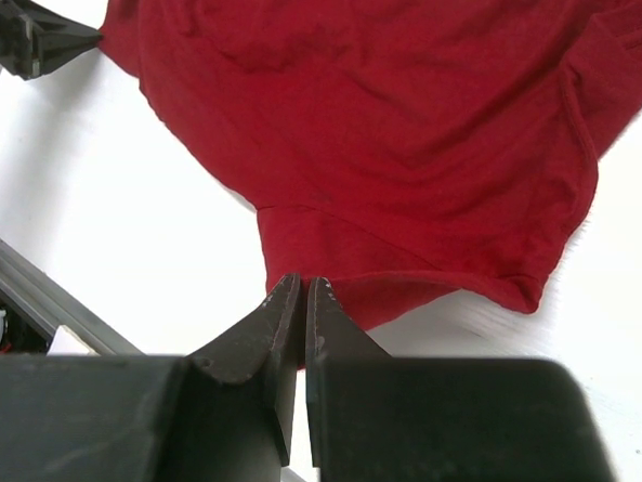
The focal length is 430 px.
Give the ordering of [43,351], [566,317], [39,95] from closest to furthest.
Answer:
[566,317] → [43,351] → [39,95]

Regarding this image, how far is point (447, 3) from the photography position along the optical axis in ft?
1.064

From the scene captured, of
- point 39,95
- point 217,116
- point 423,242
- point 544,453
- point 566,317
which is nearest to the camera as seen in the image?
point 544,453

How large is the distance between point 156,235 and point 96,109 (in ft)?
0.664

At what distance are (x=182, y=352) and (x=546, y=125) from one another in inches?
13.81

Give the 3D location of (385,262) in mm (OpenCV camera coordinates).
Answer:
(48, 16, 313)

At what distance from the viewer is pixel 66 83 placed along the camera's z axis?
21.69 inches

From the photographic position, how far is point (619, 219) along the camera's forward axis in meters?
0.254

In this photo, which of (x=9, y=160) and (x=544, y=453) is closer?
(x=544, y=453)

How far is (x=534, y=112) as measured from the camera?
279 mm

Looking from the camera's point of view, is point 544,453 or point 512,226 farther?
point 512,226

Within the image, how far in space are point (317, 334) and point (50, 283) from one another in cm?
52.3

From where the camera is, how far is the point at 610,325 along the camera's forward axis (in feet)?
0.814

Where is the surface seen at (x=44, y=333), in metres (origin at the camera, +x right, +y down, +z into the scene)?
(-0.323, 0.107, 0.491)

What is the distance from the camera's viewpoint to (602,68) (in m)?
0.266

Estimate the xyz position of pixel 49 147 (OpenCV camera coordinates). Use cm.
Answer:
(-35.3, -12.1, 54.7)

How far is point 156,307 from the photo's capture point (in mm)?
418

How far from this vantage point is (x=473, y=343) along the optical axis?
0.280 meters

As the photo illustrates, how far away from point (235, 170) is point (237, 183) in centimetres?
1.4

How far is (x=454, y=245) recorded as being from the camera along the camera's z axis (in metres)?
0.291

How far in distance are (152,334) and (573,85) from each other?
16.07 inches

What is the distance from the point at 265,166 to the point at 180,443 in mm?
352

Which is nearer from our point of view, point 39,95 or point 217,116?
point 217,116
